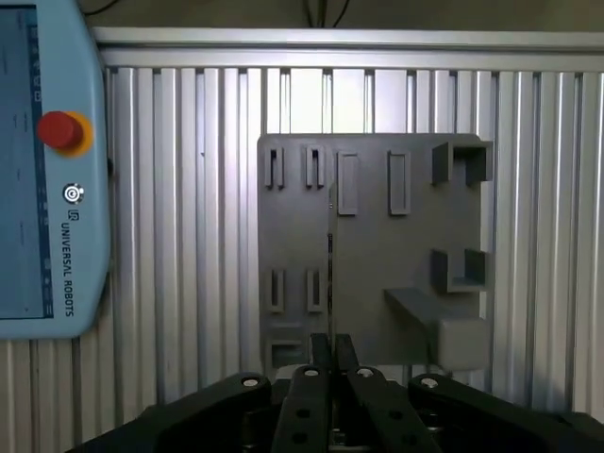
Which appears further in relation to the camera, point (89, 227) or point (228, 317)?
point (228, 317)

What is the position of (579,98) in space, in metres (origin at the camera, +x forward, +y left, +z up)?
(0.355, -0.269, 0.128)

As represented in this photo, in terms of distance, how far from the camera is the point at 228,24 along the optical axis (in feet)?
3.70

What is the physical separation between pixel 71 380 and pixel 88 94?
26.4 cm

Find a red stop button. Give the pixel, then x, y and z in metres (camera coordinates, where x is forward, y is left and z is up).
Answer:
(59, 130), at (0.290, 0.190, 0.079)

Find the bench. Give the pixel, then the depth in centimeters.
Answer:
(189, 190), 34.7 centimeters

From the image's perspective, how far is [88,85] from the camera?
0.31 meters

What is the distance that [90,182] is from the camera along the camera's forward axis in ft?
1.01

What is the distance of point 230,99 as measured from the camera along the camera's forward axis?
34.6 centimetres

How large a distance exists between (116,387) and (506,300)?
0.38 meters

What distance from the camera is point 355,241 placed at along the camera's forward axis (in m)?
0.34

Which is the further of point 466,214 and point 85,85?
point 466,214

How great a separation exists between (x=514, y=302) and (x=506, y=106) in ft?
0.62

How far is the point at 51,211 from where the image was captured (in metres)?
0.31

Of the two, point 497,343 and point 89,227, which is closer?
point 89,227

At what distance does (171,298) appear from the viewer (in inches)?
13.74

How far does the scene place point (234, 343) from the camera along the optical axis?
352mm

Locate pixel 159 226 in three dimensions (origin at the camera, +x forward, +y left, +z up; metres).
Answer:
(0.349, 0.133, 0.004)

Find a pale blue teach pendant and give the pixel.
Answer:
(47, 190)

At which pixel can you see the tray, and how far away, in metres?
[378,255], 0.344 metres

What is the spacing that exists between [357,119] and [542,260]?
225 mm
